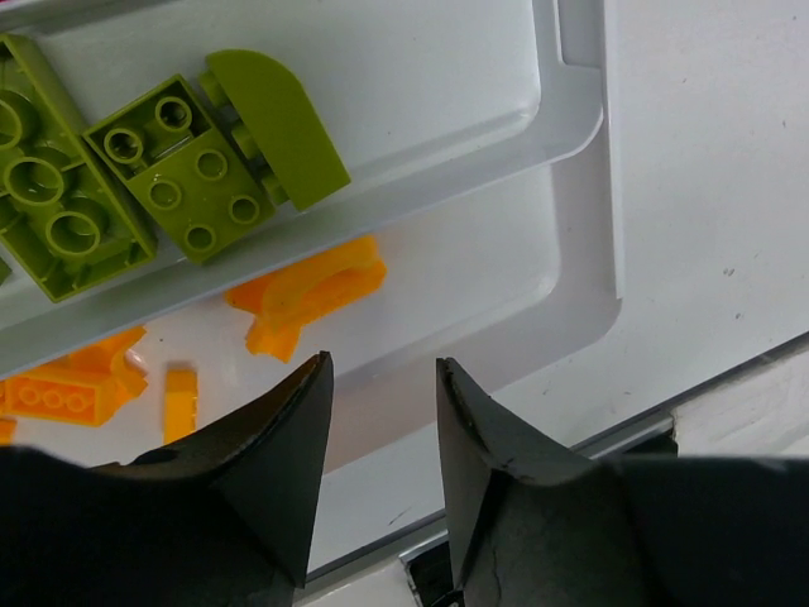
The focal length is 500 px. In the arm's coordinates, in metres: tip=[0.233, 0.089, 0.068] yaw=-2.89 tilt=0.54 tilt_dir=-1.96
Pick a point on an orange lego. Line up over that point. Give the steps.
Orange lego: pixel (312, 287)
Going straight down, the gripper lands at: (343, 294)
Error right in the picture ≈ -0.011 m
Error up in the picture ≈ 0.006 m
Picture right, in the arm's axes = (cos(yaw), sin(yaw)) = (cos(-2.89), sin(-2.89)) = (-0.969, -0.249)
Picture up, in the arm's axes = (-sin(yaw), cos(yaw)) = (0.249, -0.969)
Move = error right * picture right + error up * picture up = -0.011 * (-0.969, -0.249) + 0.006 * (0.249, -0.969) = (0.012, -0.003) m
Goal = tip + move = (0.233, 0.089) + (0.012, -0.003) = (0.245, 0.086) m
Distance to move = sqrt(0.012^2 + (-0.003)^2) = 0.012 m
Lined up before the move (within 0.02 m)? 0.012 < 0.02, so yes
